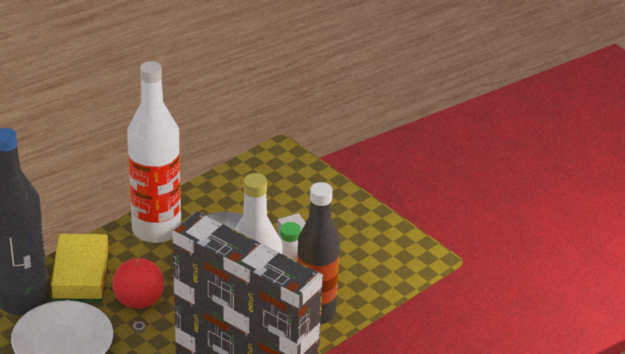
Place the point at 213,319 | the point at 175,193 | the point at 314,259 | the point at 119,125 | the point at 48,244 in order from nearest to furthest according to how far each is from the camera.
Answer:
the point at 213,319, the point at 314,259, the point at 175,193, the point at 48,244, the point at 119,125

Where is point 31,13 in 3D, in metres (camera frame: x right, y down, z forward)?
(-0.753, -0.437, 4.279)

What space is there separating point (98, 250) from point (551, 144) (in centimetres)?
79.7

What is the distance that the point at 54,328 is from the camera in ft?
7.522

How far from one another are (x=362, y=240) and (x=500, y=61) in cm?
180.3

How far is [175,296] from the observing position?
210.1 cm

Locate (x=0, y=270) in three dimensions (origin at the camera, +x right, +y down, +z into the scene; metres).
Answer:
(-0.443, 0.132, 2.270)

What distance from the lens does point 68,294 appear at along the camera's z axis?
7.649ft

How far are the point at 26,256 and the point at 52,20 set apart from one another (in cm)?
209.6

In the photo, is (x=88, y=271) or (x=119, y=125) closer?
(x=88, y=271)

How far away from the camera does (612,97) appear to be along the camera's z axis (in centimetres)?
278.7

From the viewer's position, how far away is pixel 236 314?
6.692ft

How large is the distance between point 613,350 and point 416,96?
1791mm

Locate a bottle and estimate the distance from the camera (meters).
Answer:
(321,246), 2.232 meters

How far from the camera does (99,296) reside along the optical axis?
7.659ft

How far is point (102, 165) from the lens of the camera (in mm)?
3789

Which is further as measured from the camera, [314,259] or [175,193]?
[175,193]

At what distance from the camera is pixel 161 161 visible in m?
2.353
